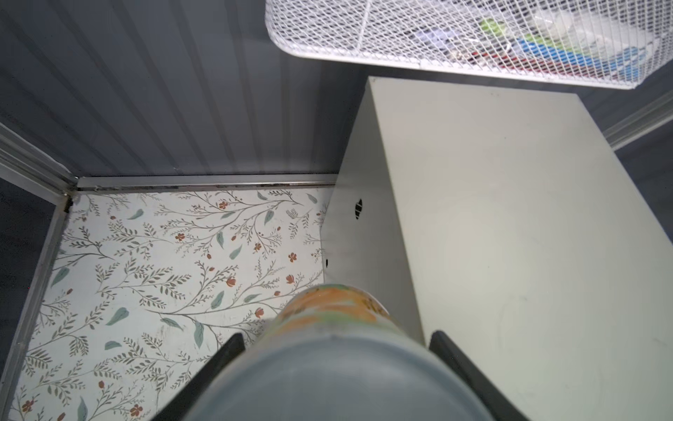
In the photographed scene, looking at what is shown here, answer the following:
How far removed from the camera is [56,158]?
0.43 meters

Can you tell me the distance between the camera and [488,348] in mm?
122

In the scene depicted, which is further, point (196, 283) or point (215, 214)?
point (215, 214)

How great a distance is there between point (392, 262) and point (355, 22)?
15.5cm

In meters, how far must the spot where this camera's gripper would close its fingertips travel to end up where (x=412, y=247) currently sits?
0.07

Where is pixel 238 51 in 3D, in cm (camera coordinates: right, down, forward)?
(-12.6, -19.0, 30.2)

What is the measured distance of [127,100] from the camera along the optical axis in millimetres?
343

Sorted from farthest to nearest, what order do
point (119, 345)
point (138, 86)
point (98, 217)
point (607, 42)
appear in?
point (98, 217) > point (119, 345) > point (138, 86) > point (607, 42)

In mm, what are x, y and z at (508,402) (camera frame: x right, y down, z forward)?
(46, 48, 63)

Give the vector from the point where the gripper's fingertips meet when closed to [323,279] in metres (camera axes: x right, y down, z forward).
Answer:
(-0.026, 0.075, 0.370)

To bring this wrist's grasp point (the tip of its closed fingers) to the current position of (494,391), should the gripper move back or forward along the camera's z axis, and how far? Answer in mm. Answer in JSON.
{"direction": "back", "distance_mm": 29}

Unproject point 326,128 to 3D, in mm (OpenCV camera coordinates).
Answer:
(-19, -144, 444)

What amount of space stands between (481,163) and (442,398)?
0.15 meters

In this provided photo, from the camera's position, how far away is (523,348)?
12.5cm

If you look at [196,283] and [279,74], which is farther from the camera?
[196,283]

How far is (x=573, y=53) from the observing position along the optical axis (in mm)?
231

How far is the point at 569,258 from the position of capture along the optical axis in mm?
152

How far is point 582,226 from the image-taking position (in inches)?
6.43

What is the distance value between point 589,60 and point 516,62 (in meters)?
0.09

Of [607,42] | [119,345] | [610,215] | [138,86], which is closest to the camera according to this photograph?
[610,215]

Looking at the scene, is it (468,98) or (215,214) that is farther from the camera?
(215,214)

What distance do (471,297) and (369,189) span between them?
0.10 m

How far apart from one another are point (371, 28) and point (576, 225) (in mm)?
192

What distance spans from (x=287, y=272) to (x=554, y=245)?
395mm

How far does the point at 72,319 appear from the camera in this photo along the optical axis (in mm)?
372

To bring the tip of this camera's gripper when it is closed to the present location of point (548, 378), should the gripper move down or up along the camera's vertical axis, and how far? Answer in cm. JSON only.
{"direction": "down", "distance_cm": 3.0}

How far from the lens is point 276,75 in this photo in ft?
1.11
